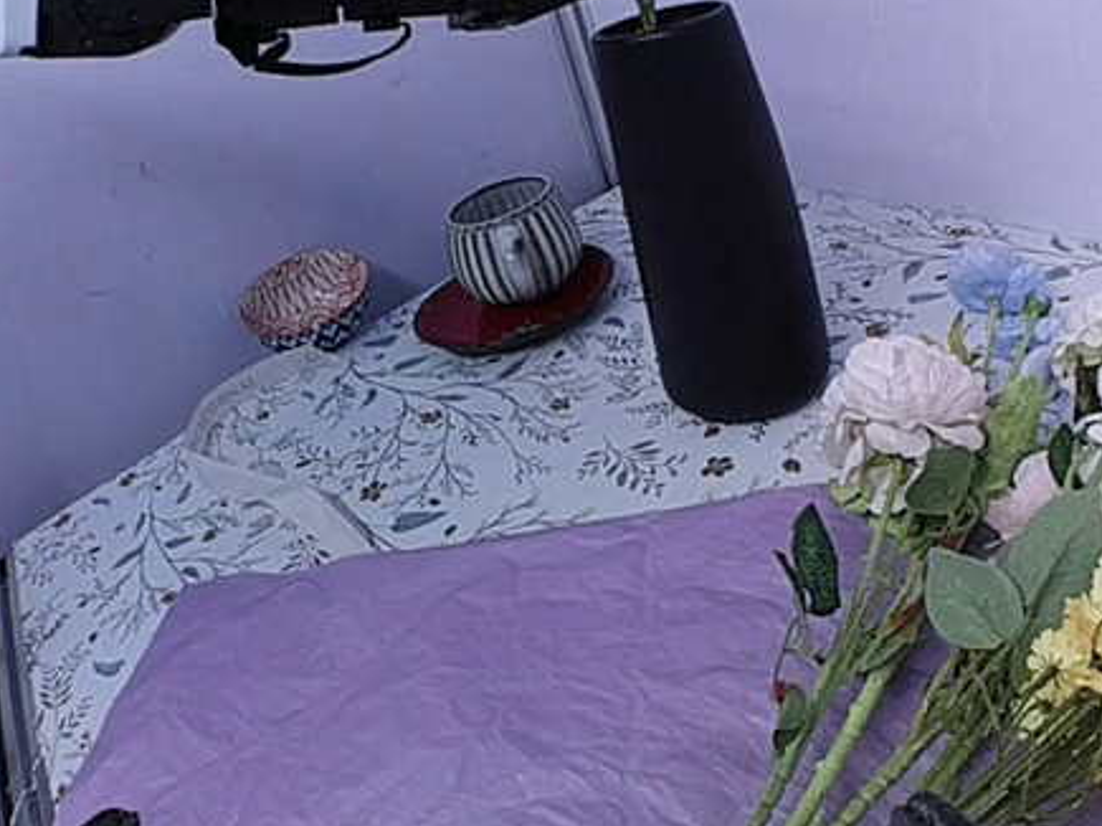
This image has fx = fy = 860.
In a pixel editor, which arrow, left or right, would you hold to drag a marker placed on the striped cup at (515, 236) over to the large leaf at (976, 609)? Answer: right
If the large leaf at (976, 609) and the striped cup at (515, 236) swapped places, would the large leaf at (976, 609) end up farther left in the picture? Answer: yes
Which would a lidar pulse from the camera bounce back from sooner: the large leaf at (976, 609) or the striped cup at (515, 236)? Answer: the large leaf
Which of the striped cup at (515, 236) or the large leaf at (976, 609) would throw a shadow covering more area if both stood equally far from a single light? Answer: the striped cup
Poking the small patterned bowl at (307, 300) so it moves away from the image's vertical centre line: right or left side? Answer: right
